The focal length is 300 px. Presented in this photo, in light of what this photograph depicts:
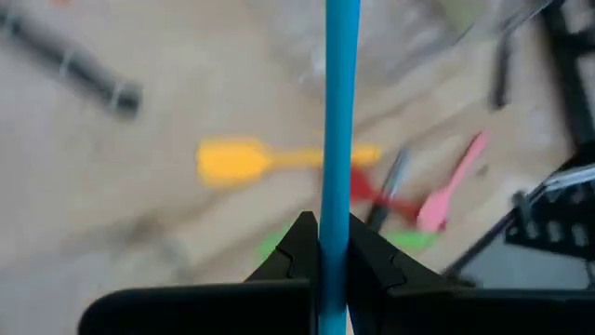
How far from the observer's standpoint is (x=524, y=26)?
0.508 m

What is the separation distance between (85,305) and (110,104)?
159mm

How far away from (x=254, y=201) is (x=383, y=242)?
223mm

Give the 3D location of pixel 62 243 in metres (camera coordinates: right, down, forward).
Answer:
(-0.181, 0.055, 0.227)

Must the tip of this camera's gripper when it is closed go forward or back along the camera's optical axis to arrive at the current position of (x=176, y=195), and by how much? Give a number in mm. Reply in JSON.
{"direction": "forward", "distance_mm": 153}

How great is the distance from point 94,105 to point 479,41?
507 millimetres

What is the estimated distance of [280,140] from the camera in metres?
0.307

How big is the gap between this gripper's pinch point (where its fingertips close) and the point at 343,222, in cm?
3.4

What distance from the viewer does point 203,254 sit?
0.888 ft

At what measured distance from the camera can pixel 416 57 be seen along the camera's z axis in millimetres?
394

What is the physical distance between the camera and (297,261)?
69 millimetres

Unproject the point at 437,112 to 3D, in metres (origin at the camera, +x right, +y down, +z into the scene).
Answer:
(0.187, -0.080, 0.407)

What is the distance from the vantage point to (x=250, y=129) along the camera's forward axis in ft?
0.965

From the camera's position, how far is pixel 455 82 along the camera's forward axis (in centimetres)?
42.6

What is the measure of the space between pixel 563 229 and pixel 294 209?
64.3 cm

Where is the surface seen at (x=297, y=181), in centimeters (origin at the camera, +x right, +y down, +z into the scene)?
(-0.2, 1.2, 31.4)

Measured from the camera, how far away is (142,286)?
24.8 cm

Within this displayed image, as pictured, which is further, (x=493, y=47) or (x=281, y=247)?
(x=493, y=47)

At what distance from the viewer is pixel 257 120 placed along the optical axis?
0.298 meters

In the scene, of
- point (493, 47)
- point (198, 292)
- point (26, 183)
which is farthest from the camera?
point (493, 47)

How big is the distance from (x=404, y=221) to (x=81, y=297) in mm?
334

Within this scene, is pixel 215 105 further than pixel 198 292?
Yes

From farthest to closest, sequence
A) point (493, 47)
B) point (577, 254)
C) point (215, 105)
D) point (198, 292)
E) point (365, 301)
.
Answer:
point (577, 254) → point (493, 47) → point (215, 105) → point (365, 301) → point (198, 292)

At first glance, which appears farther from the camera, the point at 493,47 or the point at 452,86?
the point at 493,47

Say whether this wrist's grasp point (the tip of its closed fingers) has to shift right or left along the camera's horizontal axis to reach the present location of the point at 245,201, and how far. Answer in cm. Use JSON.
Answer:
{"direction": "left", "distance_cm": 6.2}

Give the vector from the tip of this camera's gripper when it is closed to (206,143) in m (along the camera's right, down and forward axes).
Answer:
(-0.095, -0.044, 0.166)

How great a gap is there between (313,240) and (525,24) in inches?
24.99
